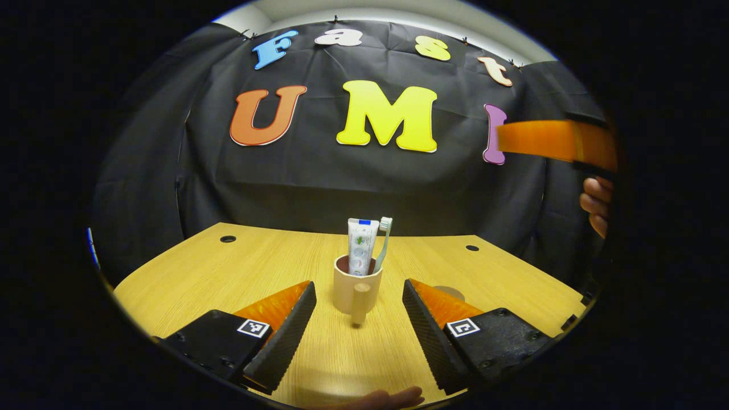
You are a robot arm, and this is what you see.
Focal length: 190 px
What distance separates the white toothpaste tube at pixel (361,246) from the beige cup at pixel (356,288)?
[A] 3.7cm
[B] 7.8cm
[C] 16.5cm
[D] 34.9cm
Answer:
B
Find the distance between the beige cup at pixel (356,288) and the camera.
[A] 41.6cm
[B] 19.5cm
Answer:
B
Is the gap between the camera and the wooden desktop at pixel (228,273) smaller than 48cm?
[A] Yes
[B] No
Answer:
A
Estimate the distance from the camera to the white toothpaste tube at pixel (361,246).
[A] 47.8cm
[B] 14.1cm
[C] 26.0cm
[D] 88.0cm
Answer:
C
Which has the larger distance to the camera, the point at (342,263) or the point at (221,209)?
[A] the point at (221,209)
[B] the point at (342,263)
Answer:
A
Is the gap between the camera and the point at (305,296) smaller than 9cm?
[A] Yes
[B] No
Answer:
B
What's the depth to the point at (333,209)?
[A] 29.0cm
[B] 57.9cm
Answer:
B
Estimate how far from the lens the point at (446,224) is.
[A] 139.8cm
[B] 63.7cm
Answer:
B
